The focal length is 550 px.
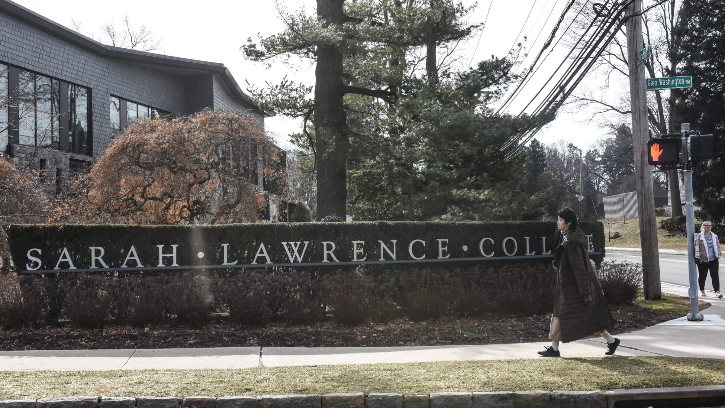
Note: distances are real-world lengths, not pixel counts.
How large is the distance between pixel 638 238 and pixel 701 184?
7.45m

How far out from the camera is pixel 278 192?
2111 cm

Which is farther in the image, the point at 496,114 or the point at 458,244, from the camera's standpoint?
the point at 496,114

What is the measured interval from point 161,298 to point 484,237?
6.01 m

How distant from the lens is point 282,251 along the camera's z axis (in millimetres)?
9867

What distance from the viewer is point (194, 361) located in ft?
22.9

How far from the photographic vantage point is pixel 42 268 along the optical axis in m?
9.36

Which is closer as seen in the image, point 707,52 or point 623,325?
point 623,325

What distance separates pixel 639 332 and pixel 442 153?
21.0 ft

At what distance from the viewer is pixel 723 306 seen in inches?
452

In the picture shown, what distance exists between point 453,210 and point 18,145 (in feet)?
61.7

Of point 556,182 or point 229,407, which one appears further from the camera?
point 556,182

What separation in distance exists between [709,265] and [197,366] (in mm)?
12498

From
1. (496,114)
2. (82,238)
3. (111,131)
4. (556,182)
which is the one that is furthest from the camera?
(556,182)

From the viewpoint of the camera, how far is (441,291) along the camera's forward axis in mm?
9594

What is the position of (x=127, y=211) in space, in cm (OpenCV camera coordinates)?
(-629, 21, 1464)

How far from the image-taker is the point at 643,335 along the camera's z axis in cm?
870

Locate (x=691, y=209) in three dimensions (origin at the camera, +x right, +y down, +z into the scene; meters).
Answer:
(5.74, 0.10, 9.56)

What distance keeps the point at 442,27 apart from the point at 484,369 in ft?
34.2

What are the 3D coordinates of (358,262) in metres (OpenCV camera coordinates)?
(-0.08, 1.07, 10.00)

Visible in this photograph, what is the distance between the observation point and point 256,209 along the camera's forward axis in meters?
16.4

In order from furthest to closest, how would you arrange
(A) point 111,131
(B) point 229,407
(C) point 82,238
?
(A) point 111,131, (C) point 82,238, (B) point 229,407

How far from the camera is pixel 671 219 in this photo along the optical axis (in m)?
35.3
